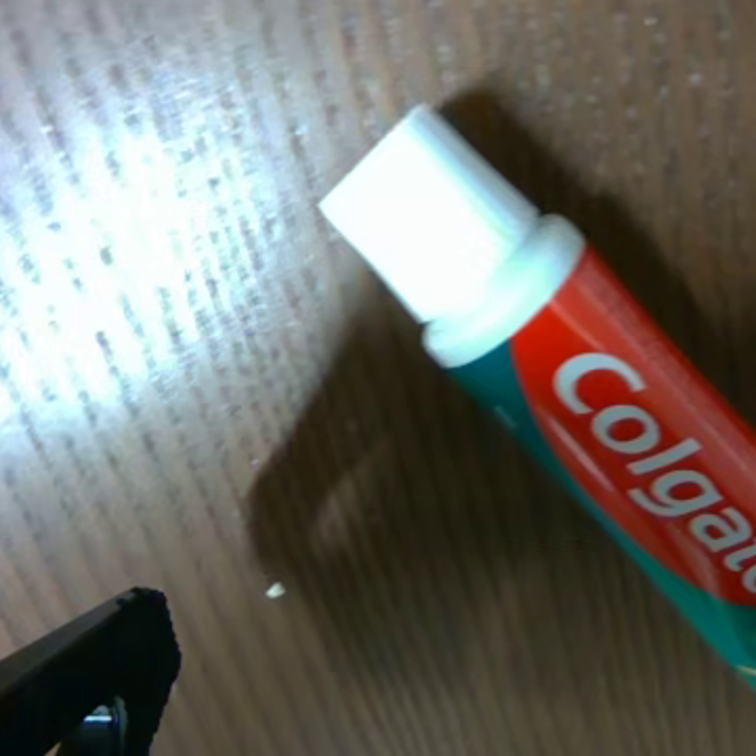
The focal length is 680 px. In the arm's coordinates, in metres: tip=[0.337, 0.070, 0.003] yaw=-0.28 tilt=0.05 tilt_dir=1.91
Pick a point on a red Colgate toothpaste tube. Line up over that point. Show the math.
Red Colgate toothpaste tube: at (547, 339)
Spot straight below the gripper: (463, 543)
Error right in the picture: about 0.009 m
Error up in the picture: about 0.043 m
Picture right, in the arm's axes = (cos(yaw), sin(yaw)) = (cos(-0.28), sin(-0.28)) = (0.961, -0.276)
Picture up, in the arm's axes = (-sin(yaw), cos(yaw)) = (0.276, 0.961)
Move = error right * picture right + error up * picture up = 0.009 * (0.961, -0.276) + 0.043 * (0.276, 0.961) = (0.021, 0.039) m
New position = tip + move = (0.337, 0.070) + (0.021, 0.039) = (0.358, 0.109) m
Distance to move = sqrt(0.021^2 + 0.039^2) = 0.044 m
Lined up before moving (within 0.02 m)? 0.044 >= 0.02, so no
